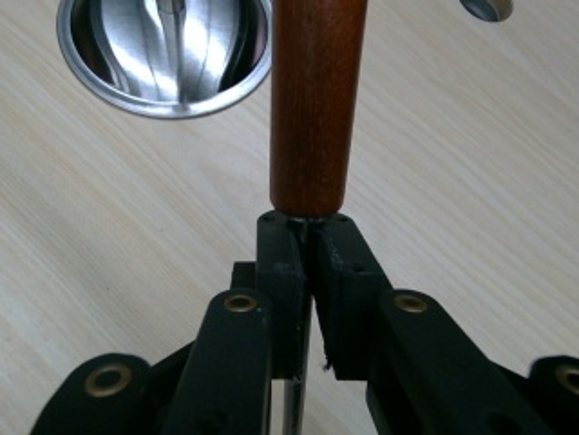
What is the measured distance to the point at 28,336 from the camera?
0.195 meters

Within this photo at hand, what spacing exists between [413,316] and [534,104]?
30.7 centimetres

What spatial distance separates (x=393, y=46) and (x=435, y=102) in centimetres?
5.3

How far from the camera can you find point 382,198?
0.257m

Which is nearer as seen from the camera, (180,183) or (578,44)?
(180,183)

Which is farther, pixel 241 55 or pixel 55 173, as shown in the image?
pixel 241 55

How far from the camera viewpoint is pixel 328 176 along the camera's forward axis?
0.284ft

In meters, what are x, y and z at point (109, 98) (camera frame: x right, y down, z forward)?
(-0.113, -0.074, 0.239)

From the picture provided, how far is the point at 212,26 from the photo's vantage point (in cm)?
26.3

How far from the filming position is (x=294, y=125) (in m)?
0.081

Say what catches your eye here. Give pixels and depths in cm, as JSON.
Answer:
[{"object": "reddish-brown wooden handle", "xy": [315, 100], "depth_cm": 7.8}]

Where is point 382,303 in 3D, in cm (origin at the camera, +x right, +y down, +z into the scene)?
(1.7, 1.6, 7.2)

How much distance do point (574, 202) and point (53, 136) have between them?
34.9 cm

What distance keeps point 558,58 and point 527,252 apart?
17.2 centimetres

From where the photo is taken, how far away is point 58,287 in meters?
0.204

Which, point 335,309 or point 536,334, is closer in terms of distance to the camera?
point 335,309

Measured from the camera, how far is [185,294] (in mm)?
216

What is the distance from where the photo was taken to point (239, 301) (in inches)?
2.84
